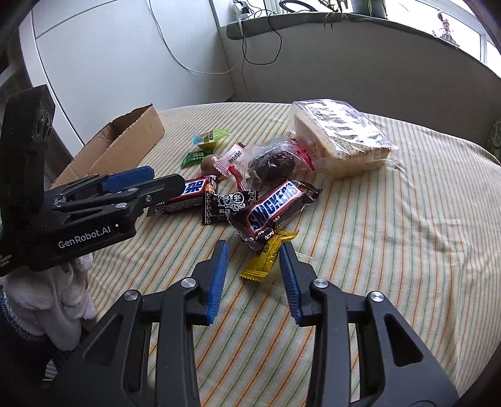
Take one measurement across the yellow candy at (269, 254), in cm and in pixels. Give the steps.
Real size ≈ 4.5 cm
Edge pixels: (249, 279), (289, 232)
Size in pixels = √((289 − 249)² + (279 − 232)²) = 62 px
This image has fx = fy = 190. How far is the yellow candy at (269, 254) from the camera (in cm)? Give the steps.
Distance = focal length × real size / size in pixels = 190 × 4.5 / 62 = 13.8 cm
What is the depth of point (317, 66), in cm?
50.9
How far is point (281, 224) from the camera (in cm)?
14.7
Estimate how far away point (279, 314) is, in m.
0.11
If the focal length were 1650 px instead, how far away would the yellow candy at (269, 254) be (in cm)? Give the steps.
Distance = focal length × real size / size in pixels = 1650 × 4.5 / 62 = 119.8 cm
